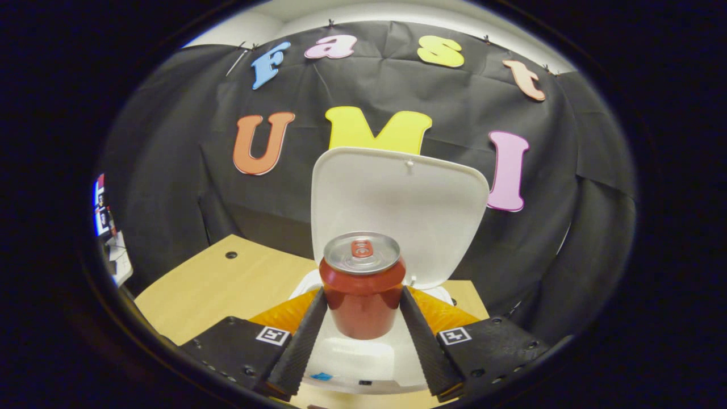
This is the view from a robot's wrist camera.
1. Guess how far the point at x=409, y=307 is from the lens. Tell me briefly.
Somewhere near 10.5 cm.
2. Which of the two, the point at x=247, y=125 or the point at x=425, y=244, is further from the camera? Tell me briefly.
The farther one is the point at x=247, y=125.
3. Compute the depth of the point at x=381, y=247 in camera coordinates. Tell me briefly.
The camera is 12.4 cm from the point at x=381, y=247.
